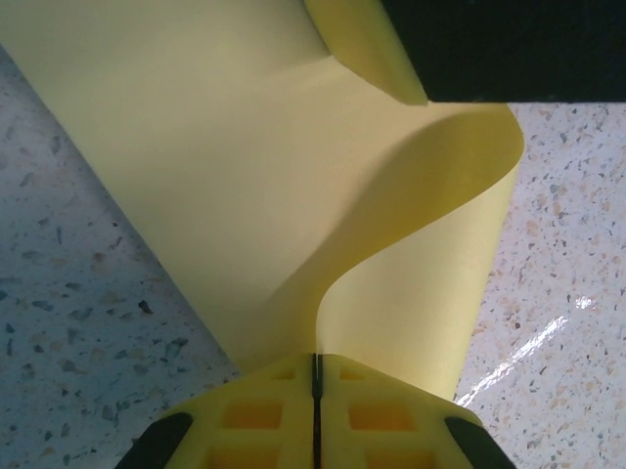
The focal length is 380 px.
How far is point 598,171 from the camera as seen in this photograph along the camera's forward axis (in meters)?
0.123

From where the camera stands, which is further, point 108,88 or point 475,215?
point 475,215

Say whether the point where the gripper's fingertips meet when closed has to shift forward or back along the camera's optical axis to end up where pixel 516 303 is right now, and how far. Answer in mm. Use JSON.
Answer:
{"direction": "forward", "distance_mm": 26}

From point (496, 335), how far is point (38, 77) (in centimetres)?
13.6

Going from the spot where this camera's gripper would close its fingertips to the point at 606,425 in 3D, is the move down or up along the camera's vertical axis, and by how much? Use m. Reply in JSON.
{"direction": "down", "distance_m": 0.036}

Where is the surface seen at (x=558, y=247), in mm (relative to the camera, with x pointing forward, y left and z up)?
(122, -79, -4)

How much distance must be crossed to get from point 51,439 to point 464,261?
11.0 centimetres

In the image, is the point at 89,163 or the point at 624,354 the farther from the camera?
the point at 624,354

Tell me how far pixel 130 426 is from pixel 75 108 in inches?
2.85

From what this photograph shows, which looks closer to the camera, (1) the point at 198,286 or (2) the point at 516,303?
(1) the point at 198,286

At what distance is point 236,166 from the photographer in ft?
0.288

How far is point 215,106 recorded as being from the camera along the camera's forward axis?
8.5 cm

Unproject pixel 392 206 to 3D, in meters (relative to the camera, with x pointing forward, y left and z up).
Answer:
(0.101, -0.021, 0.007)

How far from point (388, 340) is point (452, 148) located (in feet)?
0.180

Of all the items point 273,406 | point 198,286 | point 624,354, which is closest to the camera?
point 273,406

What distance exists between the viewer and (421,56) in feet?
0.185

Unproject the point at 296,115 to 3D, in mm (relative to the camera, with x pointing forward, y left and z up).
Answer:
(90, 4, 28)

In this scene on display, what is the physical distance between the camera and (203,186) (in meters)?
0.086

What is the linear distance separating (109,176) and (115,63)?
0.077 ft

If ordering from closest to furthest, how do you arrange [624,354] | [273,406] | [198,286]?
[273,406] < [198,286] < [624,354]

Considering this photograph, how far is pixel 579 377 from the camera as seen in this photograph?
132 mm

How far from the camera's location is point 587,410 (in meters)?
0.135

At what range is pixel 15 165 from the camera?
7.6 cm

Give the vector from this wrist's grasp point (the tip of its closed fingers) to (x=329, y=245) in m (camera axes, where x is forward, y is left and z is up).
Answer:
(0.005, -0.003, 0.031)

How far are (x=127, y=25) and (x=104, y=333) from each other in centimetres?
6.6

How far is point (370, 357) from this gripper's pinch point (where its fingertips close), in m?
0.016

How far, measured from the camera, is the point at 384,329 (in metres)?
0.101
